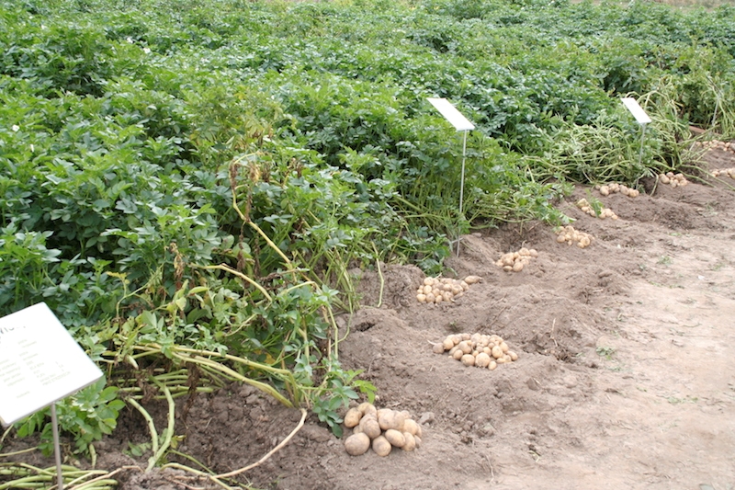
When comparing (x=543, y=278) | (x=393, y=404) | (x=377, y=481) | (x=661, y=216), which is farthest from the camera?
(x=661, y=216)

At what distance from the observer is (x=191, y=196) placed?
365 centimetres

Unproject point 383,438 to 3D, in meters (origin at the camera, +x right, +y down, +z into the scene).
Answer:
(0.06, 0.77, 2.68)

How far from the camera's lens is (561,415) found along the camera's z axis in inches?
119

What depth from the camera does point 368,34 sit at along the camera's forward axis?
31.9ft

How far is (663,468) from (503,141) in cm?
379

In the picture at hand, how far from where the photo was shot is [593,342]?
3.69 meters

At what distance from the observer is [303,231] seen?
3.60 m

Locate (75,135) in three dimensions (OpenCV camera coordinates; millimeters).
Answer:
(-1600, -600, 3680)

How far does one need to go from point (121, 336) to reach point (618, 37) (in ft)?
31.1

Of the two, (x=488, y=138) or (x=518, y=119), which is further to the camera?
(x=518, y=119)

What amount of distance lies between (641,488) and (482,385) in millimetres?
829

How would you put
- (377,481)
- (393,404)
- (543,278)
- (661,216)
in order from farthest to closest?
(661,216), (543,278), (393,404), (377,481)

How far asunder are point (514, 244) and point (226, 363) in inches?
110

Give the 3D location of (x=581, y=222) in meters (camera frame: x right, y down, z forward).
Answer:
(1.78, -0.19, 5.59)

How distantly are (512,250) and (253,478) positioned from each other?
3.01m

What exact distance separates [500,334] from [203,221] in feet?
5.69

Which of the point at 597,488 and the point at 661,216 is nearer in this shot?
the point at 597,488

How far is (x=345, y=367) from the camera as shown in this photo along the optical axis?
330 centimetres

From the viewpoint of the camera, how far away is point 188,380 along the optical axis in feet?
9.00

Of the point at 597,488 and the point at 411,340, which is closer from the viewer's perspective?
the point at 597,488

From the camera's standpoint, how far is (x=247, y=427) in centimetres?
276

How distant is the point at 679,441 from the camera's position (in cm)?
287
